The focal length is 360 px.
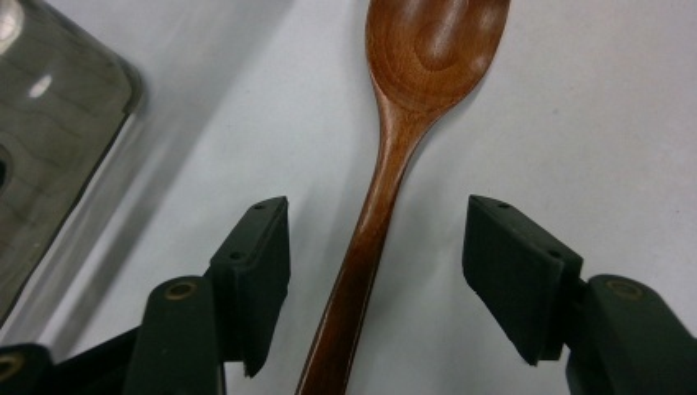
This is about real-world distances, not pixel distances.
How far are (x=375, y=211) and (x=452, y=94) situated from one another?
0.142 feet

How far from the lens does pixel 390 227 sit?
119mm

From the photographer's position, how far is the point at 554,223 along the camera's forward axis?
0.119 metres

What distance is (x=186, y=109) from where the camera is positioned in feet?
0.393

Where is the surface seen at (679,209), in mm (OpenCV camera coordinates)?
(111, 4, 118)

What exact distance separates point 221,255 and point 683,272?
14.5 centimetres

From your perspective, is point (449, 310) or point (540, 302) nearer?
point (540, 302)

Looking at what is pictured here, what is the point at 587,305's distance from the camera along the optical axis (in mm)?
64

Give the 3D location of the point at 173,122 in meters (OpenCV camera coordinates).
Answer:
(-0.059, -0.025, 0.120)

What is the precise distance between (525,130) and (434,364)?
0.084 m

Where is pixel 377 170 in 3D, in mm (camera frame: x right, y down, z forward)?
(9, -9, 112)

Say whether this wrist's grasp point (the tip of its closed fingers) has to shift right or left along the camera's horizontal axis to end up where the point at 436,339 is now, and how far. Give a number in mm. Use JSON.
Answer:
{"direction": "right", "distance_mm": 20}

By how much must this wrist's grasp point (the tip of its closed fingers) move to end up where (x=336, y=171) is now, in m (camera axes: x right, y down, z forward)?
(-0.014, -0.016, 0.006)

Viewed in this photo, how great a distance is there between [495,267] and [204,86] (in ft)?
0.346

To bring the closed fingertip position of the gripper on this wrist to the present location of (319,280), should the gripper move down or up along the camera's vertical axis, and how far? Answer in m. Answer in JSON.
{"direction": "down", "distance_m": 0.020}

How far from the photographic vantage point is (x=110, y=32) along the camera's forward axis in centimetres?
12.0

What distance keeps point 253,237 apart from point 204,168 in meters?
0.056

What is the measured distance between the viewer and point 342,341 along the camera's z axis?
0.113m

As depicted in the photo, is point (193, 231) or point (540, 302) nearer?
point (540, 302)

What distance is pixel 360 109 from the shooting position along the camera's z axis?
12.0 centimetres

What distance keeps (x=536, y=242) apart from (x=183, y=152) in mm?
108

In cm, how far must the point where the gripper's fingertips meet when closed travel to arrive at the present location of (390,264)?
1.6

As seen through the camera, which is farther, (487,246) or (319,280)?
(319,280)

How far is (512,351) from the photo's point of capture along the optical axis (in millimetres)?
118

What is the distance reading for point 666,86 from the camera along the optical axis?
11.9cm
